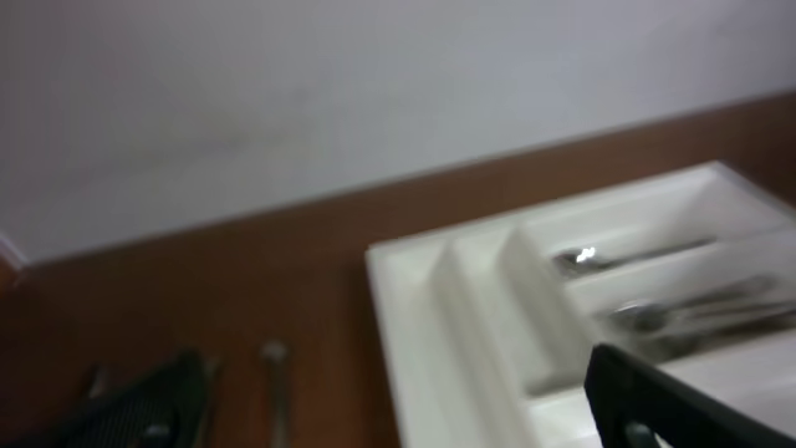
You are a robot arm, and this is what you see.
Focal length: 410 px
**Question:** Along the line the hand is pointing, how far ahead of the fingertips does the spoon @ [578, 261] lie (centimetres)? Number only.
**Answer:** 33.1

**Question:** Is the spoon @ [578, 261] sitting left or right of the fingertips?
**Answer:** right

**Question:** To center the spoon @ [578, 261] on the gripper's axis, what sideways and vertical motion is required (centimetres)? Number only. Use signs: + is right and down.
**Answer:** [20.8, 17.2]

